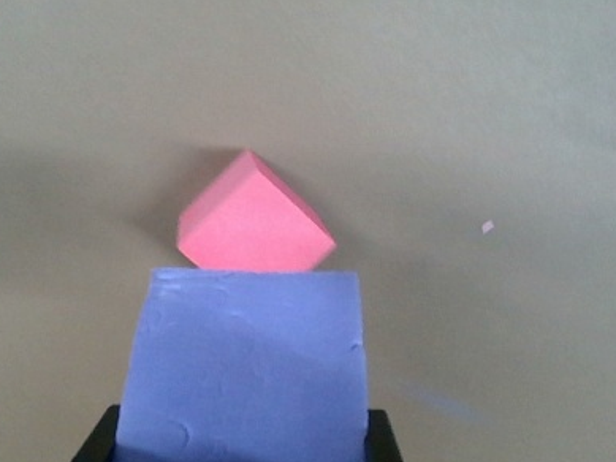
Order pixel x=512, y=117 and the purple block @ x=244, y=393 by distance to the camera: which is closest? the purple block @ x=244, y=393
What's the z-distance of pixel x=193, y=130 from the camera? Measure in inches. 14.1 in
how far away is pixel x=425, y=189 from the camera in this shot
Measure in inches. 15.5 in
